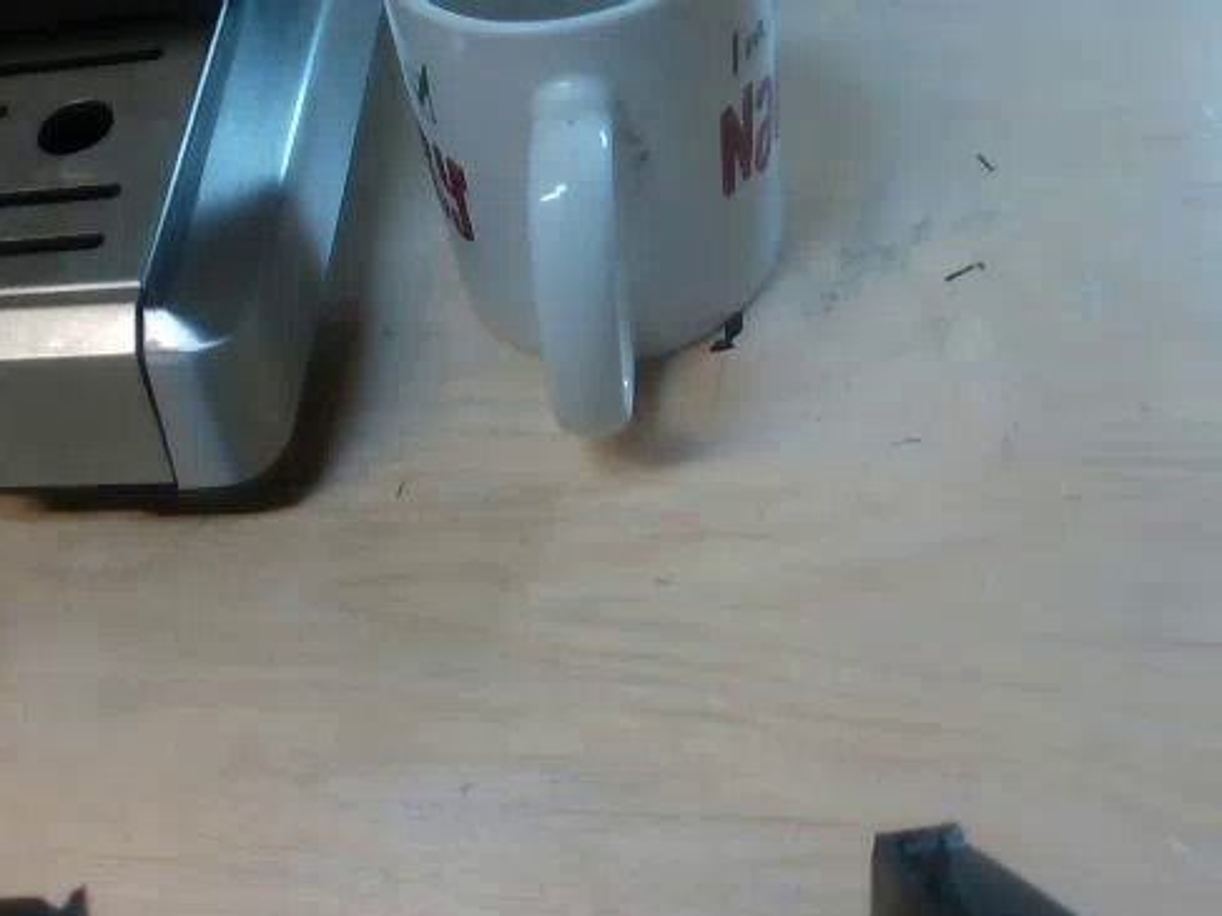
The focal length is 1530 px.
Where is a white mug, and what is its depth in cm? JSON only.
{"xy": [621, 126], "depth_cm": 30.6}
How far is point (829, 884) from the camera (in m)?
0.289
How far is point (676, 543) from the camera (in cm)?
33.8
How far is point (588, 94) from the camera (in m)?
0.297
